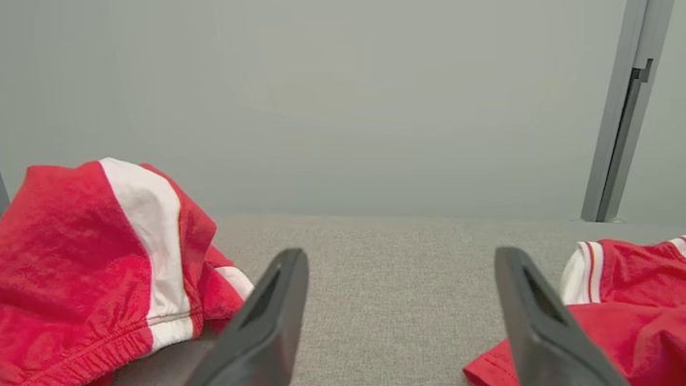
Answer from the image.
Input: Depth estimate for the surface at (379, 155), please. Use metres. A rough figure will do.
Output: The surface at (379, 155) sits about 0.74 metres away.
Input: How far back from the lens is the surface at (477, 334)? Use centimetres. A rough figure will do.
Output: The camera is 30 centimetres from the surface at (477, 334).
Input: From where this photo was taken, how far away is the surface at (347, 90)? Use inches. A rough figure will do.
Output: Close to 28 inches.
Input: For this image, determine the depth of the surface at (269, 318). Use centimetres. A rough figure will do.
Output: It's roughly 8 centimetres from the lens.
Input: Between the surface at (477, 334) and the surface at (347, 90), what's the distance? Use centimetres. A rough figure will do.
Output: Approximately 48 centimetres.
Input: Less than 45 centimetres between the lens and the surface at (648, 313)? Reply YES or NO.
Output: YES
